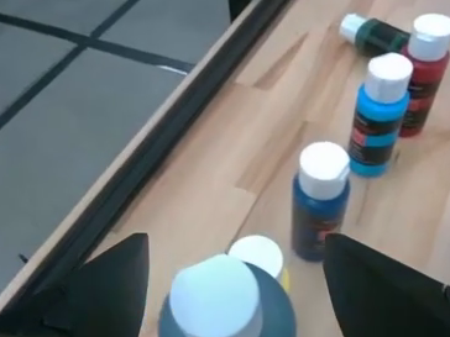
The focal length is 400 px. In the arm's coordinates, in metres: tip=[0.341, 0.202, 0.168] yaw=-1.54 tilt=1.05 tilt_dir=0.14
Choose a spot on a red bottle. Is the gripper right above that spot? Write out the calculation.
Red bottle: pixel (425, 59)
Where the gripper would land: (253, 275)
Gap right in the image: about 0.129 m
Gap up in the image: about 0.190 m
Image right, in the arm's axes = (cos(yaw), sin(yaw)) = (cos(-1.54), sin(-1.54)) = (0.031, -1.000)
Image up, in the arm's axes = (-sin(yaw), cos(yaw)) = (1.000, 0.031)
Move = gap right * image right + gap up * image up = 0.129 * (0.031, -1.000) + 0.190 * (1.000, 0.031) = (0.194, -0.123) m
New position = tip + move = (0.341, 0.202) + (0.194, -0.123) = (0.535, 0.079) m
Length of the move = sqrt(0.194^2 + (-0.123)^2) = 0.230 m
Lined up (within 0.02 m)? 0.230 >= 0.02, so no
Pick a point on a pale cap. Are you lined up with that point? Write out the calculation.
Pale cap: pixel (225, 327)
Where the gripper would land: (253, 275)
Gap right in the image: about -0.009 m
Gap up in the image: about -0.015 m
Image right, in the arm's axes = (cos(yaw), sin(yaw)) = (cos(-1.54), sin(-1.54)) = (0.031, -1.000)
Image up, in the arm's axes = (-sin(yaw), cos(yaw)) = (1.000, 0.031)
Move = gap right * image right + gap up * image up = -0.009 * (0.031, -1.000) + (-0.015) * (1.000, 0.031) = (-0.015, 0.009) m
New position = tip + move = (0.341, 0.202) + (-0.015, 0.009) = (0.326, 0.211) m
Length of the move = sqrt((-0.015)^2 + 0.009^2) = 0.017 m
Lined up (within 0.02 m)? 0.017 < 0.02, so yes
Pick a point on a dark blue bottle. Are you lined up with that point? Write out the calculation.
Dark blue bottle: pixel (318, 201)
Where the gripper would land: (253, 275)
Gap right in the image: about 0.035 m
Gap up in the image: about 0.082 m
Image right, in the arm's axes = (cos(yaw), sin(yaw)) = (cos(-1.54), sin(-1.54)) = (0.031, -1.000)
Image up, in the arm's axes = (-sin(yaw), cos(yaw)) = (1.000, 0.031)
Move = gap right * image right + gap up * image up = 0.035 * (0.031, -1.000) + 0.082 * (1.000, 0.031) = (0.083, -0.032) m
New position = tip + move = (0.341, 0.202) + (0.083, -0.032) = (0.424, 0.170) m
Length of the move = sqrt(0.083^2 + (-0.032)^2) = 0.089 m
Lined up (within 0.02 m)? 0.089 >= 0.02, so no
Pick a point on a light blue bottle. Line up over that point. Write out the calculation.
Light blue bottle: pixel (381, 116)
Where the gripper would land: (253, 275)
Gap right in the image: about 0.089 m
Gap up in the image: about 0.150 m
Image right, in the arm's axes = (cos(yaw), sin(yaw)) = (cos(-1.54), sin(-1.54)) = (0.031, -1.000)
Image up, in the arm's axes = (-sin(yaw), cos(yaw)) = (1.000, 0.031)
Move = gap right * image right + gap up * image up = 0.089 * (0.031, -1.000) + 0.150 * (1.000, 0.031) = (0.153, -0.084) m
New position = tip + move = (0.341, 0.202) + (0.153, -0.084) = (0.494, 0.118) m
Length of the move = sqrt(0.153^2 + (-0.084)^2) = 0.175 m
Already lined up (within 0.02 m)? 0.175 >= 0.02, so no
